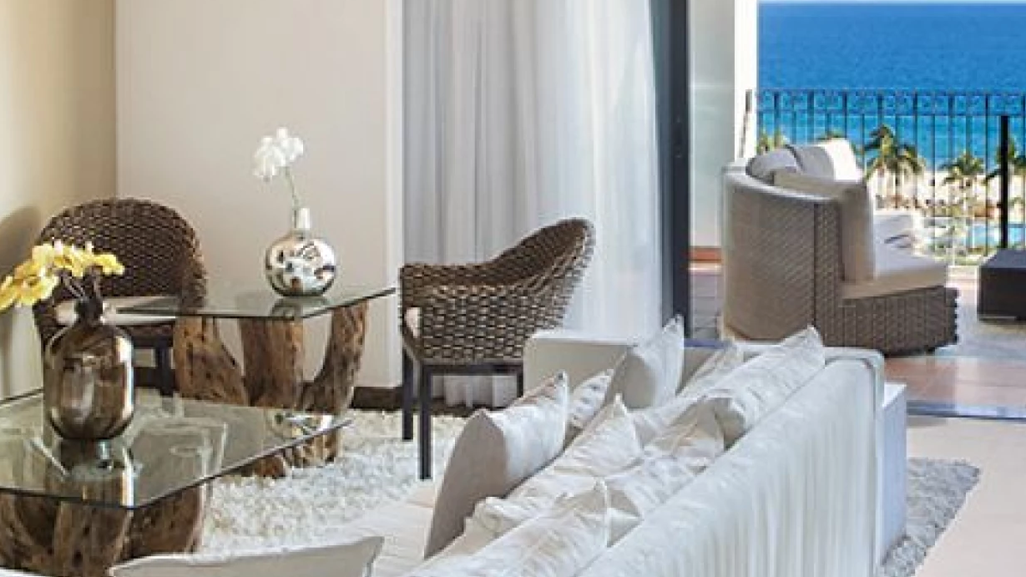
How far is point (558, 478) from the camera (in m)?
3.434
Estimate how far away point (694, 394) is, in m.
4.072
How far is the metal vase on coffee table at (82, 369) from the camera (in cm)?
441.0
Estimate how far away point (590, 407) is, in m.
3.963
